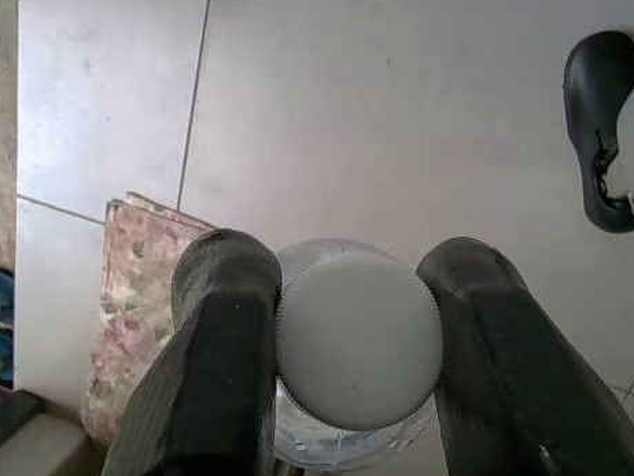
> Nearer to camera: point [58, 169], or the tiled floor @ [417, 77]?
the tiled floor @ [417, 77]
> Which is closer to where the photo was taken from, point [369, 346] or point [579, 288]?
point [369, 346]
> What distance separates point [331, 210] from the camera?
approximately 25.6 in
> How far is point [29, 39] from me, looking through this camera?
approximately 26.4 in
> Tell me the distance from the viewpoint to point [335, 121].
approximately 24.1 in
